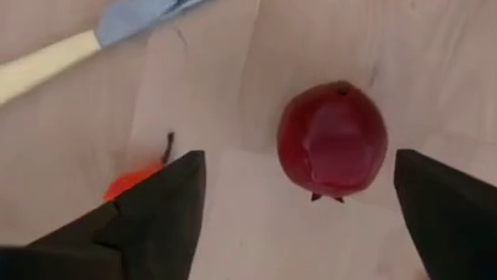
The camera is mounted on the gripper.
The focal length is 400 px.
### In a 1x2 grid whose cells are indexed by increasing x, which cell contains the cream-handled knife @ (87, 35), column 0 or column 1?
Column 0.

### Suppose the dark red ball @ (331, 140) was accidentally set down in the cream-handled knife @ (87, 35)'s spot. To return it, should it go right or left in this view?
Right.

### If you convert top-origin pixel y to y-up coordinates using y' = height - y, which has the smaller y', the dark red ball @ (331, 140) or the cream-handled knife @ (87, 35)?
The dark red ball.

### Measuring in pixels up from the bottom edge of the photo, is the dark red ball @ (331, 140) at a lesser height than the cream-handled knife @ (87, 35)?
Yes.

